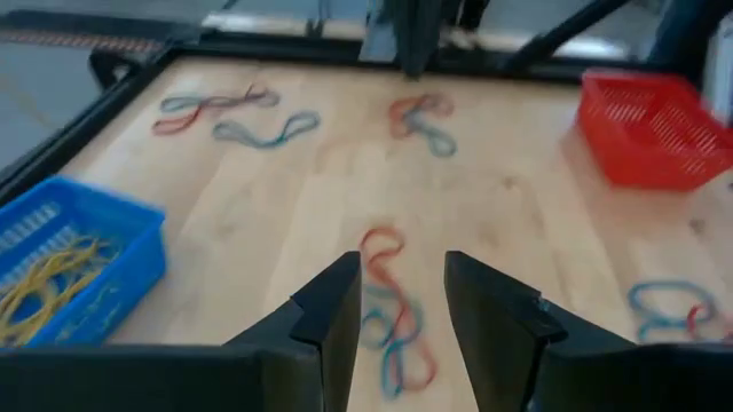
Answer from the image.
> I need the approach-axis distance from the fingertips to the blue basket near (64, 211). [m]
0.180 m
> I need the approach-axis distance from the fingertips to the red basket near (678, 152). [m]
0.237 m
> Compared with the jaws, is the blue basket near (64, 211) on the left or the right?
left
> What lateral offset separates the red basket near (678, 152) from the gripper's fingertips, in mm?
right 271 mm
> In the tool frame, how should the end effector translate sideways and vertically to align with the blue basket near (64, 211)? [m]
left 0.257 m, down 0.047 m
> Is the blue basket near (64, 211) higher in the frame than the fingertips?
yes
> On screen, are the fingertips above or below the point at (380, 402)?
above
